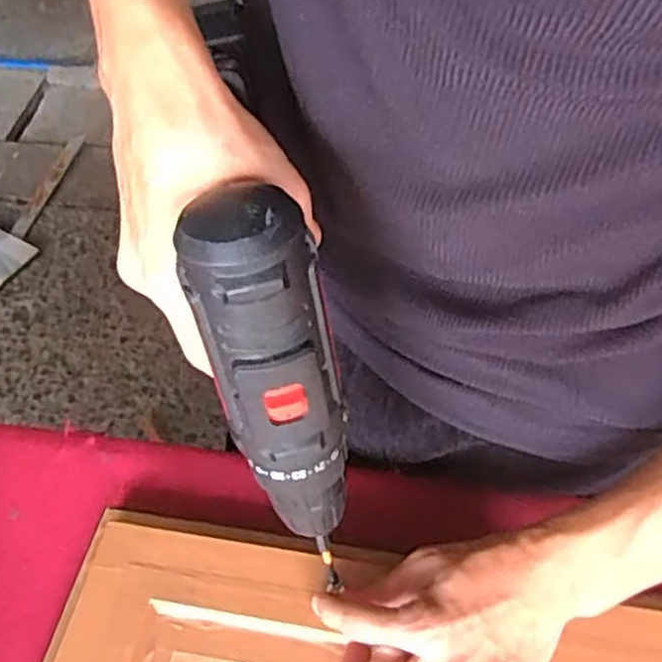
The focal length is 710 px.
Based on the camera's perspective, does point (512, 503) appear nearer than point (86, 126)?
Yes

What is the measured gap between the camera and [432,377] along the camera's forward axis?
39.5 cm

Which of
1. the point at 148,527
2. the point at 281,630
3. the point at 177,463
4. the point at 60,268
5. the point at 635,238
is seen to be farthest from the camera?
the point at 60,268

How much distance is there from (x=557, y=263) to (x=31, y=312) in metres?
1.507

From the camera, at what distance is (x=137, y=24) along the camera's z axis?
26.2 centimetres

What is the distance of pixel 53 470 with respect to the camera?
1.663ft

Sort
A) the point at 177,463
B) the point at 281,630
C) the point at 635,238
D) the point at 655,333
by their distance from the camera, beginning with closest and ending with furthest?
the point at 635,238
the point at 655,333
the point at 281,630
the point at 177,463

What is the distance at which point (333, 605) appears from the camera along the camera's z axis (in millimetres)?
387

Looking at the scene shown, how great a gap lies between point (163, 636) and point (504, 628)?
19.7cm

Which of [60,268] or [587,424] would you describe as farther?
[60,268]

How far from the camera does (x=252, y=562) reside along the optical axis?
433 mm

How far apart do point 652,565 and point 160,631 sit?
0.274m

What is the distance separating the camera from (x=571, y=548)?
346 mm

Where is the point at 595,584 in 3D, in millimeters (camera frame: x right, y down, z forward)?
(130, 125, 348)

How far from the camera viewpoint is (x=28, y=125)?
2047mm

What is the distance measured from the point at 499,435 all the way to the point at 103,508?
26.9 cm

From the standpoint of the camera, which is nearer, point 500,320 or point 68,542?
point 500,320

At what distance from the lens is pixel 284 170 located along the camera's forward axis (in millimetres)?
277

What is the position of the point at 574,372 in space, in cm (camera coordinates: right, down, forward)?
(11.3, 1.9, 32.8)

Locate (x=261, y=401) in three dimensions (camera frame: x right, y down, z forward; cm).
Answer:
(-2.6, 2.7, 26.8)

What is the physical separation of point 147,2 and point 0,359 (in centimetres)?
141.0

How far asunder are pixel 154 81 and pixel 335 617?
0.917 feet

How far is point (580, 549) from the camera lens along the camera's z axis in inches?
13.52
